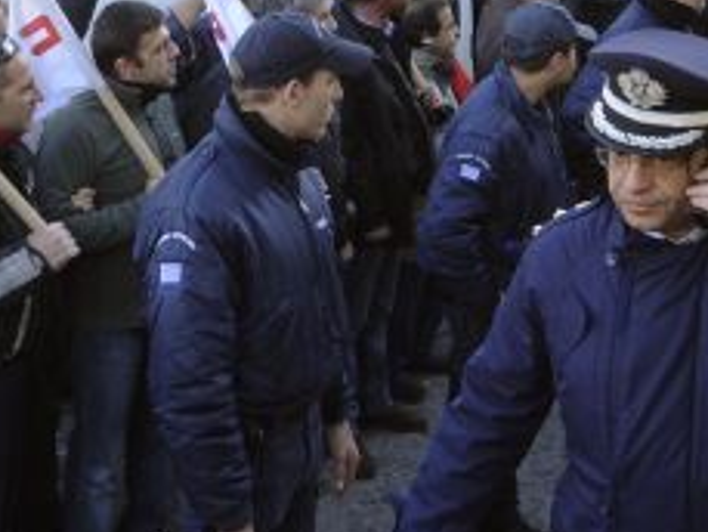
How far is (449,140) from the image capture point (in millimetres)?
4534

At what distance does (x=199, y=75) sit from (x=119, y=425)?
143 cm

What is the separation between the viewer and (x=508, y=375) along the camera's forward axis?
2787mm

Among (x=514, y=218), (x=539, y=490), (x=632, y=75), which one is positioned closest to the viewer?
(x=632, y=75)

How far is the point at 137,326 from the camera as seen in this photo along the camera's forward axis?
4389mm

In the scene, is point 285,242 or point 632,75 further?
point 285,242

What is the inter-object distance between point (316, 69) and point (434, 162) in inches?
104

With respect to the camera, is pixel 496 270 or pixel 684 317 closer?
pixel 684 317

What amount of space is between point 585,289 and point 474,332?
2135mm

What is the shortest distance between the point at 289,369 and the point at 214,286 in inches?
11.6

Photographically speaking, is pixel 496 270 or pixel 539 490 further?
pixel 539 490

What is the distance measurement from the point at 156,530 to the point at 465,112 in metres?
1.68

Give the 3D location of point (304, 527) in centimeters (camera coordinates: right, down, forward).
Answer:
(-12, 61, 350)

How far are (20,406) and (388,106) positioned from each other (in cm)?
183

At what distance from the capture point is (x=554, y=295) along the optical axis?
265 cm

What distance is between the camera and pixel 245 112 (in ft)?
10.5

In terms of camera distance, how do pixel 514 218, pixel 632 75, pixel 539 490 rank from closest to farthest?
pixel 632 75, pixel 514 218, pixel 539 490

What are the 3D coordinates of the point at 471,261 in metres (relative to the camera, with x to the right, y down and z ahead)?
(0.35, -0.02, 4.42)

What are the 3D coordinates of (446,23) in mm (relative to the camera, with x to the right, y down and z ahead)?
(382, -1005, 6068)

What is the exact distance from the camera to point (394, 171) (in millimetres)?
5350

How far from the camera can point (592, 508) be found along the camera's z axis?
2.60m

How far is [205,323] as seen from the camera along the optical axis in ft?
9.99

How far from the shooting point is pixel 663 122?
7.77 feet
